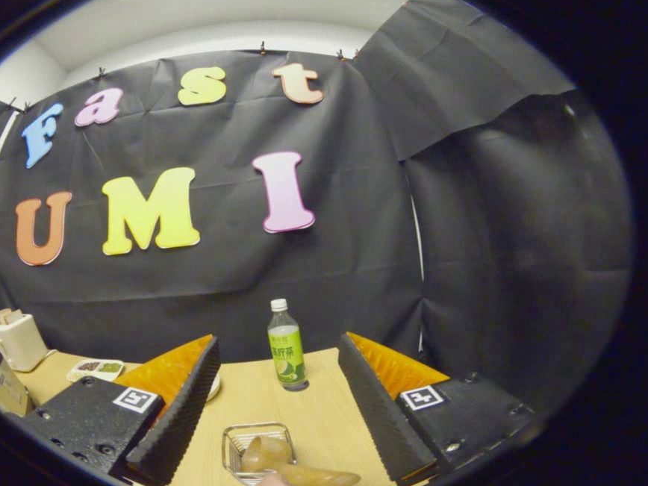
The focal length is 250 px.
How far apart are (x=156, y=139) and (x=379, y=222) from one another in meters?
0.861

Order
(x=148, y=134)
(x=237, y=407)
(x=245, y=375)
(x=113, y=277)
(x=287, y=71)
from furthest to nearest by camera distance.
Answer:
(x=287, y=71), (x=148, y=134), (x=113, y=277), (x=245, y=375), (x=237, y=407)

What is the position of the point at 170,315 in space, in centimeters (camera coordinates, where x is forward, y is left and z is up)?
(58.3, 44.9, -25.1)

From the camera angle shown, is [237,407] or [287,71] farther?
[287,71]

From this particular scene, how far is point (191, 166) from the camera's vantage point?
0.677 m

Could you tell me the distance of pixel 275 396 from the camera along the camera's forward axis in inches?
14.58

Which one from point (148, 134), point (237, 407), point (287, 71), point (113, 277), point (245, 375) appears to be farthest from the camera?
point (287, 71)

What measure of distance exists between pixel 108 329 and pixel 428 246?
113.2 centimetres

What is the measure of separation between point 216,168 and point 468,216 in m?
0.828

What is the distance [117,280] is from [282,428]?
2.164 feet

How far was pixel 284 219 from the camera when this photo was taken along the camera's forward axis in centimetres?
73.1

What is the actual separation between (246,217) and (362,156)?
49.0cm

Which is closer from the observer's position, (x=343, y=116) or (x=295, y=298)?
(x=295, y=298)

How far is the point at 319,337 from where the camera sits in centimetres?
71.6

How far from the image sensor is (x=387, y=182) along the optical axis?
0.839 m

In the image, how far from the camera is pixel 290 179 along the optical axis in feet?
2.482

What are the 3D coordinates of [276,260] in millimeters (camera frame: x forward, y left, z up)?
(712, 141, -59)

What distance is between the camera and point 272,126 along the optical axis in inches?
30.52

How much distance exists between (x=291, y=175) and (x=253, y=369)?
661 mm

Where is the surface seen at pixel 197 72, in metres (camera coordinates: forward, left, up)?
(0.684, 0.494, 0.870)

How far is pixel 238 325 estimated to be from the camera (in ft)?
2.147

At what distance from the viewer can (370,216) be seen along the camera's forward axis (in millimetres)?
808

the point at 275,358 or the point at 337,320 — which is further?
the point at 337,320
